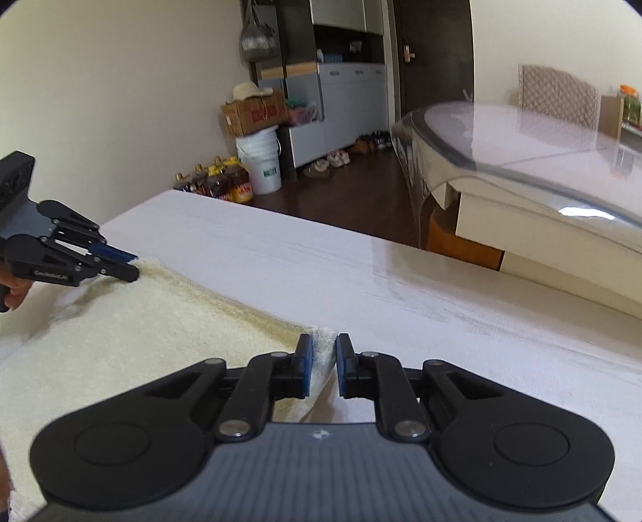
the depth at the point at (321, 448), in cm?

approximately 5.1cm

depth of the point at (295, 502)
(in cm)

approximately 3.7cm

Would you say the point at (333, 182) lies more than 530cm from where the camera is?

no

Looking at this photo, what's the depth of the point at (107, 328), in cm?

approximately 21.1cm

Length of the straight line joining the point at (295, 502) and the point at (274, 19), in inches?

approximately 106.9in

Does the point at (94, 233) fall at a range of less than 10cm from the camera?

no

